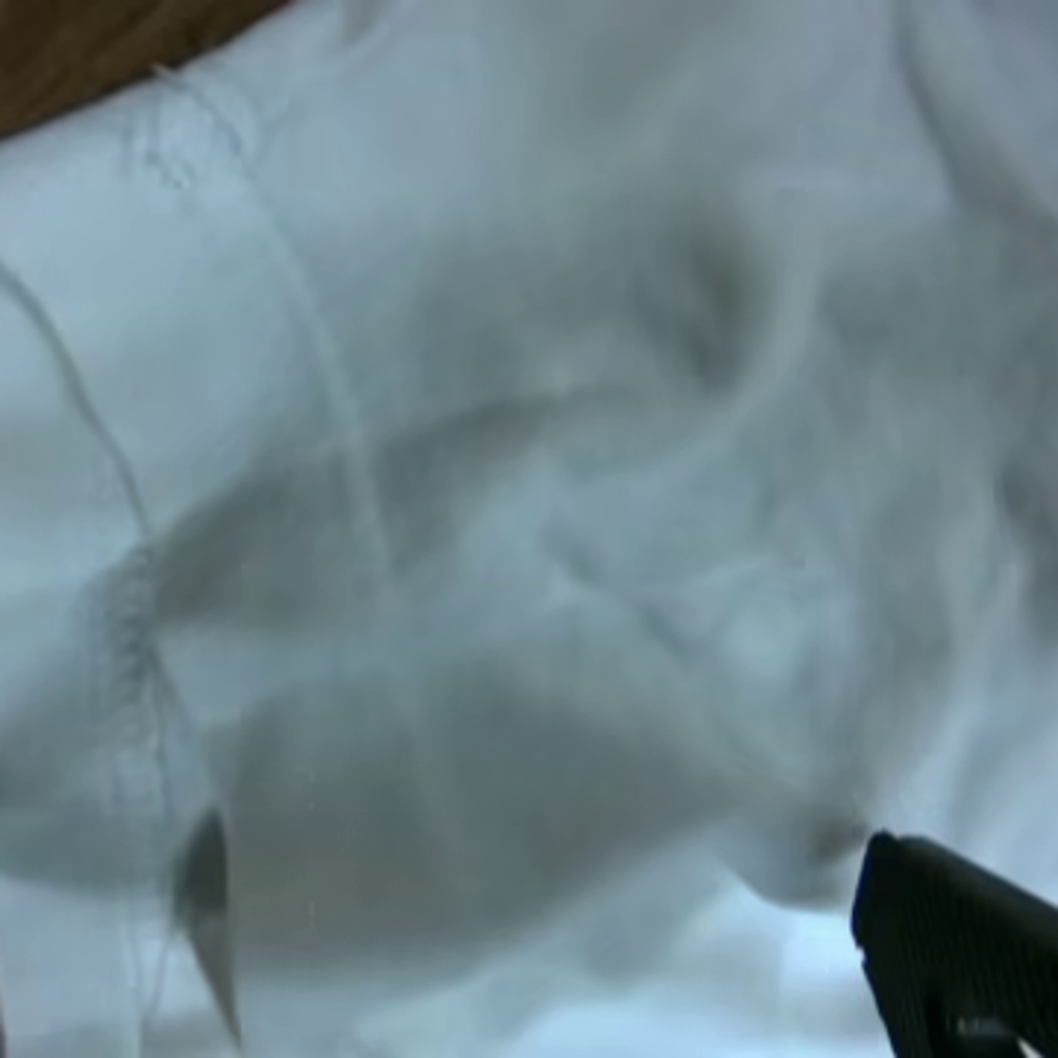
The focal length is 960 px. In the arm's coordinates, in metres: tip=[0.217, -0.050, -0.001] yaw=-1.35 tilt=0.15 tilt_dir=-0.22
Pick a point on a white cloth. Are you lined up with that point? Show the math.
White cloth: pixel (530, 627)
Where the gripper would land: (411, 798)
Offset right in the image: about 0.014 m
Offset up in the image: about 0.019 m
Image right, in the arm's axes = (cos(yaw), sin(yaw)) = (cos(-1.35), sin(-1.35)) = (0.219, -0.976)
Image up, in the arm's axes = (-sin(yaw), cos(yaw)) = (0.976, 0.219)
Move = offset right * image right + offset up * image up = 0.014 * (0.219, -0.976) + 0.019 * (0.976, 0.219) = (0.022, -0.010) m
New position = tip + move = (0.217, -0.050) + (0.022, -0.010) = (0.239, -0.060) m
Distance to move = sqrt(0.022^2 + (-0.010)^2) = 0.024 m
Lined up (within 0.02 m)? 0.024 >= 0.02, so no
